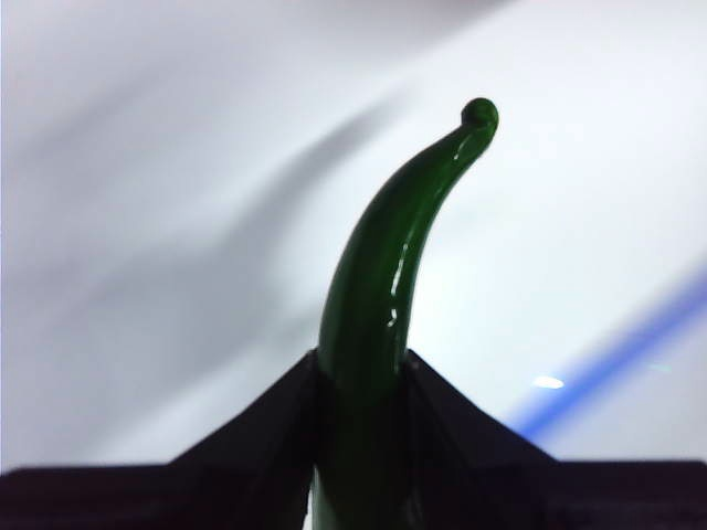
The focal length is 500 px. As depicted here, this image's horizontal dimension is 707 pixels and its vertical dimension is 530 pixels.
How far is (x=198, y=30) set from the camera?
180 mm

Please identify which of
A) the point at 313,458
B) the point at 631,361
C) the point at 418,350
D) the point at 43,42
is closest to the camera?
the point at 313,458

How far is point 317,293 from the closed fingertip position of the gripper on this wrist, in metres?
0.073

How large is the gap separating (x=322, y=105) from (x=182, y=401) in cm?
12.5

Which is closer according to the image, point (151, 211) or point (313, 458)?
point (313, 458)

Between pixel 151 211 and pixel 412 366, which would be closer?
pixel 412 366

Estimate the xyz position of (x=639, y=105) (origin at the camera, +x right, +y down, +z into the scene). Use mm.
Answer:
(122, -70, 221)

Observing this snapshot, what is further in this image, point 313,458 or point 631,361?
point 631,361

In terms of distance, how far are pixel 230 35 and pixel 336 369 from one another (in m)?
0.135

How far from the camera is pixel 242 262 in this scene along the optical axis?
7.62 inches

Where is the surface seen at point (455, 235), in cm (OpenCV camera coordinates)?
(4.0, -1.3, 21.2)

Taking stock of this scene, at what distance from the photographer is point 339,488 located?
0.345 ft

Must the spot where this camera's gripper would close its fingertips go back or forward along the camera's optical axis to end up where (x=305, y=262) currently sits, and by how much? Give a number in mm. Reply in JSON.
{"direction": "forward", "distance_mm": 66}

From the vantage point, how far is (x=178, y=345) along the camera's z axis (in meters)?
0.191

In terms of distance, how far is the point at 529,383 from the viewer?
0.746 ft

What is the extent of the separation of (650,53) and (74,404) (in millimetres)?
273

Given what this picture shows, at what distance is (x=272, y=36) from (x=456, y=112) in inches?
3.03

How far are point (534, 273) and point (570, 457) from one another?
90 millimetres

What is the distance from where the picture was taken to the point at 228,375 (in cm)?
19.6

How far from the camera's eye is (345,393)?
10.7cm

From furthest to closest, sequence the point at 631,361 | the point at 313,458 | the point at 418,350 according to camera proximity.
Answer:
1. the point at 631,361
2. the point at 418,350
3. the point at 313,458

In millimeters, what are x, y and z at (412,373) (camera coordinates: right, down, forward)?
(11, 25, 114)

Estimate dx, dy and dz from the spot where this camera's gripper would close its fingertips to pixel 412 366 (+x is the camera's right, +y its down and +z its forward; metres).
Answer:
(0.012, -0.003, -0.015)

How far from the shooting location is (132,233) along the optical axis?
0.184m

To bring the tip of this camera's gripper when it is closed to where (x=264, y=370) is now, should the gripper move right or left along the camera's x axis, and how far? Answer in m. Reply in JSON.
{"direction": "left", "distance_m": 0.038}

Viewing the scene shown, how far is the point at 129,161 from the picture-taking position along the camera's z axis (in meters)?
0.181
